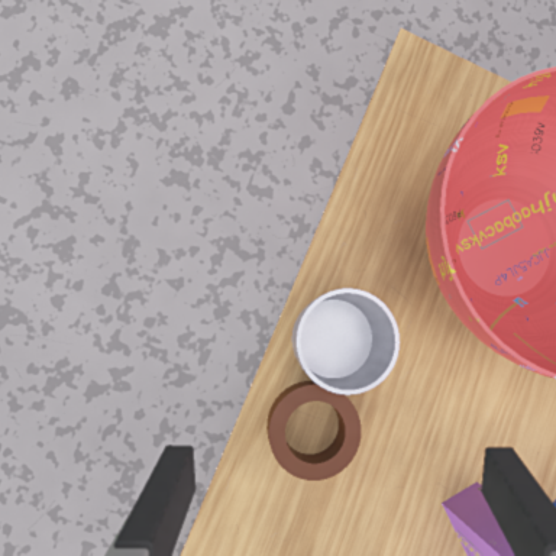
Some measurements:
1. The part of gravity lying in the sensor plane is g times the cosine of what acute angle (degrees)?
83
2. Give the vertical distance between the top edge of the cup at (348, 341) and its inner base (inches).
1.5
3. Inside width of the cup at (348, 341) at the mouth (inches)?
1.8
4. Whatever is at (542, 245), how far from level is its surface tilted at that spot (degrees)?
1
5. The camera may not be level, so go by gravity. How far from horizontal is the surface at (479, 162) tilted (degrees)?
50
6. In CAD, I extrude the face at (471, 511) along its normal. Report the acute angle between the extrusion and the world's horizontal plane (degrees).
0
